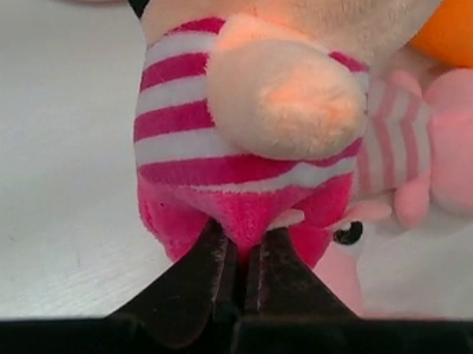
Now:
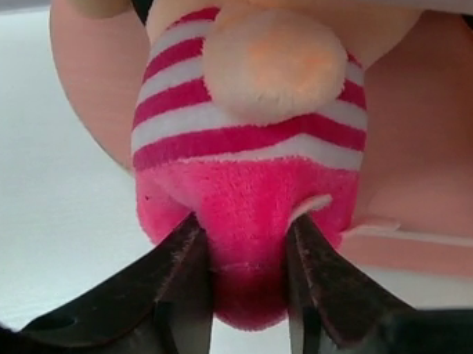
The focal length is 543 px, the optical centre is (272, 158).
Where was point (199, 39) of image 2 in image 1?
moved
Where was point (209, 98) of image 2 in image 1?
moved
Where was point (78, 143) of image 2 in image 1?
out of view
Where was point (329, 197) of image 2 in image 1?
moved
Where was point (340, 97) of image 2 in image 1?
moved
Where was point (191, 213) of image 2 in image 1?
on the gripper
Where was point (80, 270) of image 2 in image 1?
out of view
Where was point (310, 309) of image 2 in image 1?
on the gripper
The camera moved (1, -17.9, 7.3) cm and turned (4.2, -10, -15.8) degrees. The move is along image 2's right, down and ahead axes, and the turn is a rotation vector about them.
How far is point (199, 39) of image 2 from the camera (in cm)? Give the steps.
Match in image 1: it moved, so can't triangulate
Depth by eye ≈ 12.7 cm
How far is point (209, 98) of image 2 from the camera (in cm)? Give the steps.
Match in image 1: it moved, so can't triangulate
Depth by eye ≈ 12.1 cm
